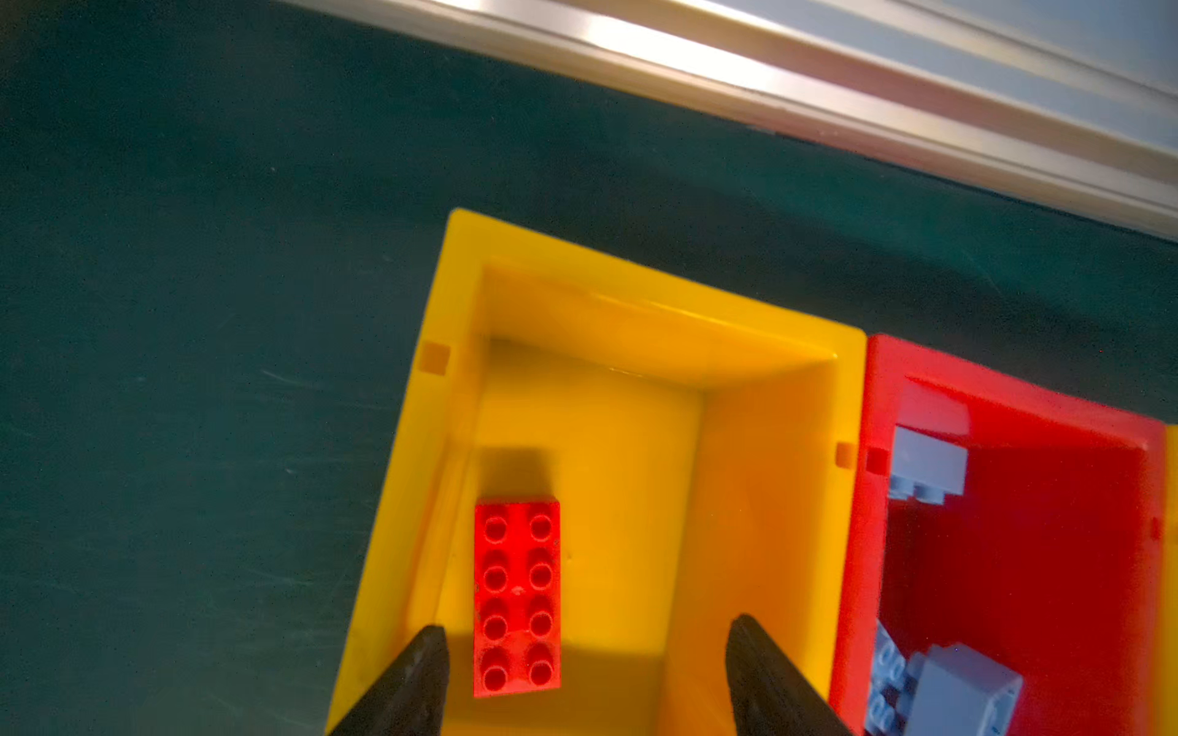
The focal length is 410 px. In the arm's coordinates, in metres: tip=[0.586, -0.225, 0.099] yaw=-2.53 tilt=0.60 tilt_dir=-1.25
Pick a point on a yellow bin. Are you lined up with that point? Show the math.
Yellow bin: pixel (623, 389)
Going straight down, the gripper lands at: (548, 567)
Offset right in the image ≈ 0.035 m
Offset up in the image ≈ 0.062 m
Image right, in the arm's axes = (cos(yaw), sin(yaw)) = (cos(-2.53), sin(-2.53)) = (-0.819, -0.574)
Image up, in the arm's axes = (-sin(yaw), cos(yaw)) = (0.574, -0.819)
Move = offset right × image right + offset up × image up = 0.035 × (-0.819, -0.574) + 0.062 × (0.574, -0.819) = (0.007, -0.071) m
Goal = tip + move = (0.586, -0.225) + (0.007, -0.071) = (0.593, -0.296) m
Distance to move = √(0.007² + (-0.071)²) = 0.071 m
Lined up (within 0.02 m)? 0.071 ≥ 0.02, so no
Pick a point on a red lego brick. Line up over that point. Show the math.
Red lego brick: pixel (517, 530)
Going straight down, the gripper lands at: (548, 567)
Offset right in the image ≈ -0.011 m
Offset up in the image ≈ 0.012 m
Image right, in the arm's axes = (cos(yaw), sin(yaw)) = (cos(-2.53), sin(-2.53)) = (-0.819, -0.574)
Image up, in the arm's axes = (-sin(yaw), cos(yaw)) = (0.574, -0.819)
Move = offset right × image right + offset up × image up = -0.011 × (-0.819, -0.574) + 0.012 × (0.574, -0.819) = (0.016, -0.004) m
Goal = tip + move = (0.586, -0.225) + (0.016, -0.004) = (0.602, -0.229) m
Distance to move = √(0.016² + (-0.004)²) = 0.016 m
Already lined up (within 0.02 m)? 0.016 < 0.02, so yes
